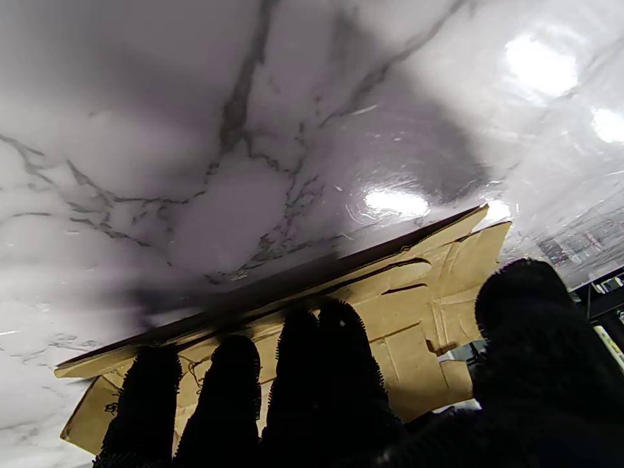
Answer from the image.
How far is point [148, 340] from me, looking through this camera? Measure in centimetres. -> 12.0
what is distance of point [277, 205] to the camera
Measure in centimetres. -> 9.5
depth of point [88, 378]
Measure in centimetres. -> 12.7
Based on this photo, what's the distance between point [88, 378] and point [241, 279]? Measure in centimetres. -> 7.1
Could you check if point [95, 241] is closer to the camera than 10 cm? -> yes
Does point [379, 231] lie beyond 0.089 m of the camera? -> yes
